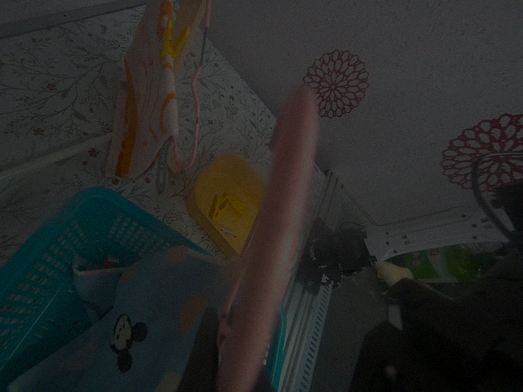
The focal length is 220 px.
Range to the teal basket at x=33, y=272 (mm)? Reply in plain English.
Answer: It's about 203 mm away.
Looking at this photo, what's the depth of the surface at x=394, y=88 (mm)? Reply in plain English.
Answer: About 607 mm.
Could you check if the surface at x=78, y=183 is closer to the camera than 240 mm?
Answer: Nope.
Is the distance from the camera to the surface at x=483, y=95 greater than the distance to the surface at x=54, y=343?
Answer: Yep.
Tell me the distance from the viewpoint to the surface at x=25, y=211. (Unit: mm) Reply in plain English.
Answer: Roughly 261 mm from the viewpoint.
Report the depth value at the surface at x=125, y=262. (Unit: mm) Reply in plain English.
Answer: Around 317 mm.
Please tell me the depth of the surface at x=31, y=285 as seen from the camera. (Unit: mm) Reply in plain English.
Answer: 207 mm, roughly.
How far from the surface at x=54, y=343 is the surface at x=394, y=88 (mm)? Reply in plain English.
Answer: It's about 817 mm.
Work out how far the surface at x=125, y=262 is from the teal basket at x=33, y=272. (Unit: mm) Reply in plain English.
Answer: They're about 120 mm apart.
